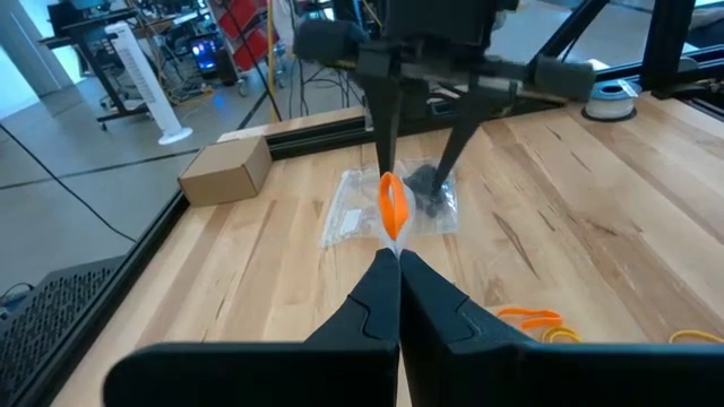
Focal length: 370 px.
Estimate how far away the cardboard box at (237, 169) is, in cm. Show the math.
Physical span ≈ 13.7 cm
Edges: (178, 180), (271, 163)
Span in the image = √((271 − 178)² + (180 − 163)²) = 95 px
Depth = focal length × physical span ÷ span in the image = 370 × 13.7 ÷ 95 = 53.4 cm
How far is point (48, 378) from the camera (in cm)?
31.9
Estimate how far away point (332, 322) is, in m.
0.06
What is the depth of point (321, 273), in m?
0.38
